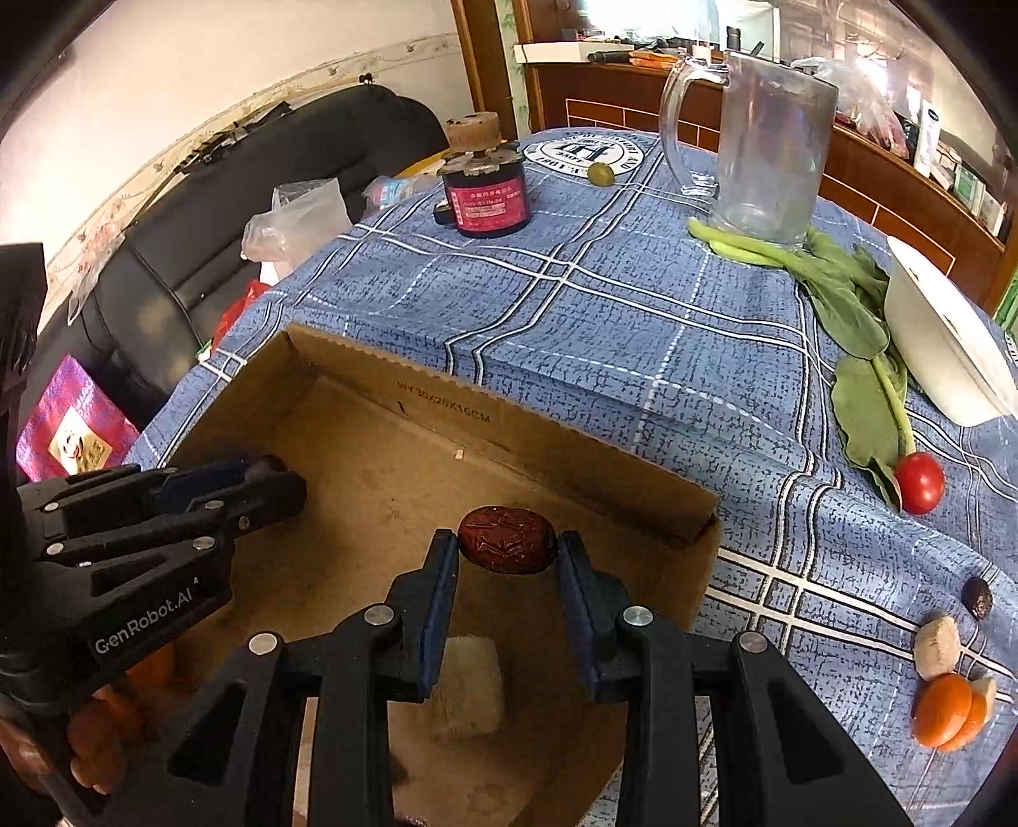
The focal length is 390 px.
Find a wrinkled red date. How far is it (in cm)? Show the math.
Position in the image: (507, 539)
Endpoints: (504, 575), (510, 507)
Span in pixels = √((510 - 504)² + (575 - 507)²) = 68 px
Real span ≈ 2.1 cm
Depth = focal length × real span / span in pixels = 390 × 2.1 / 68 = 12.0 cm
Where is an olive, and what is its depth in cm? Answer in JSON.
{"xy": [600, 173], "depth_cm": 27.3}
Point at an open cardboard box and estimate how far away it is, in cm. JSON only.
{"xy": [572, 458], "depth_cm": 12.0}
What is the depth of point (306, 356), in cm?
18.0
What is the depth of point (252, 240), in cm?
48.6
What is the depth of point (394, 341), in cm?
18.4
